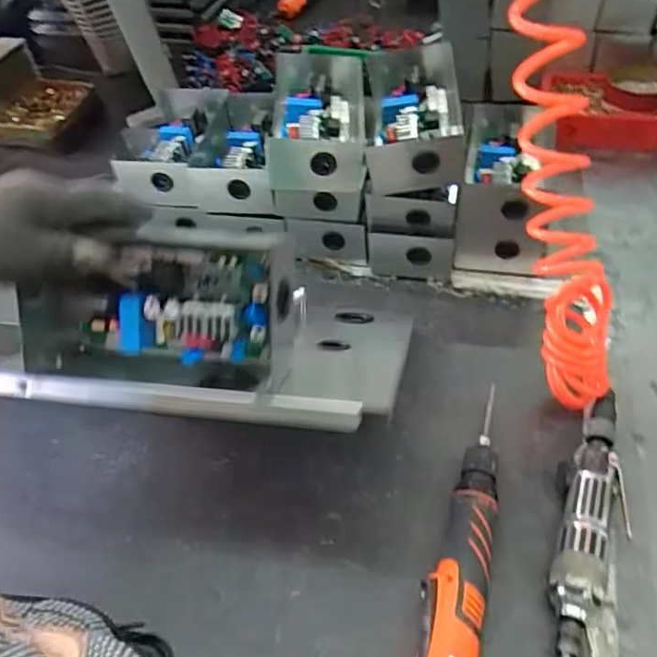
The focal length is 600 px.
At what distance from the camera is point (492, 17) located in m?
0.84

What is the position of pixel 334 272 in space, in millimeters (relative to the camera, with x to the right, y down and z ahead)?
(9, -75, 787)

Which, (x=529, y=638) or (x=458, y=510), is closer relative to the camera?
(x=529, y=638)

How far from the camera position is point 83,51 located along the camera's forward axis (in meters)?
1.61

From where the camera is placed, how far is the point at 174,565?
1.833 feet

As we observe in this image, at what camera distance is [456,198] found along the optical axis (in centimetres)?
67.7

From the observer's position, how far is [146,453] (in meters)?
0.64

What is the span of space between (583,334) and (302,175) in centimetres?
34.9

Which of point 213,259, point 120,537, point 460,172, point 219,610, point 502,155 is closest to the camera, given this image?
point 213,259

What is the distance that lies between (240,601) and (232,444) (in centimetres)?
15.6

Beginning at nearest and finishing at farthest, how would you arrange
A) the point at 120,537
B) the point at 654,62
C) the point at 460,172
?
the point at 120,537 < the point at 460,172 < the point at 654,62

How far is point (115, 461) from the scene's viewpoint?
63.5cm

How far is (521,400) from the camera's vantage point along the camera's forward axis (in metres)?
0.64

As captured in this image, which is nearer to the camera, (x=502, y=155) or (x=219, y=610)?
(x=219, y=610)

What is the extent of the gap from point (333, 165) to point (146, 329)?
0.30 meters

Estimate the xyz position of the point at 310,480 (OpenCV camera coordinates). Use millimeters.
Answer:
(-17, 148, 591)

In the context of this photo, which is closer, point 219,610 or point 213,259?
point 213,259

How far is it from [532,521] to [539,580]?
53 millimetres

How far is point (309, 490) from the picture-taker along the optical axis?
1.917 feet

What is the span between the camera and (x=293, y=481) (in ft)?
1.94

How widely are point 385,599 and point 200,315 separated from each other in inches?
11.31

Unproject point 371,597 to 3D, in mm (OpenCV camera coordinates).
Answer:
(36, 228, 515)

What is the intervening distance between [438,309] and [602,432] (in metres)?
0.24
